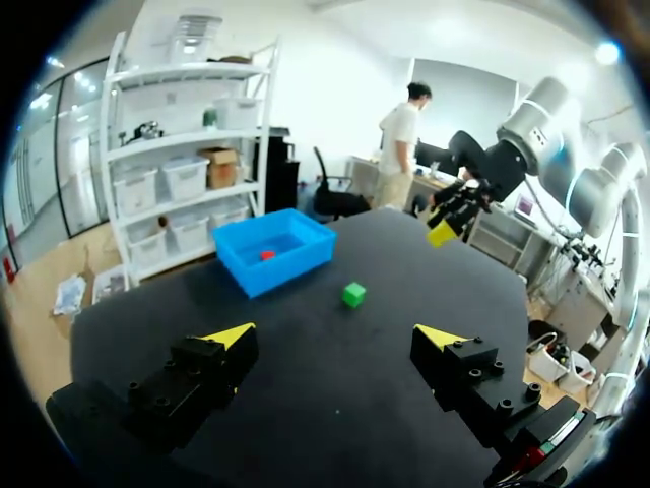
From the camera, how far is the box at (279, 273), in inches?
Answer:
15.6 inches.
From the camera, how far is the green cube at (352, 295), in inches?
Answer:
15.2 inches.
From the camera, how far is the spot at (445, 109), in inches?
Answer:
94.4 inches.
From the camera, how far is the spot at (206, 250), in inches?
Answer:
54.5 inches.
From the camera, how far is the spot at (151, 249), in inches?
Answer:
41.1 inches.
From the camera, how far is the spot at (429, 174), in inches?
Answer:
96.8 inches.
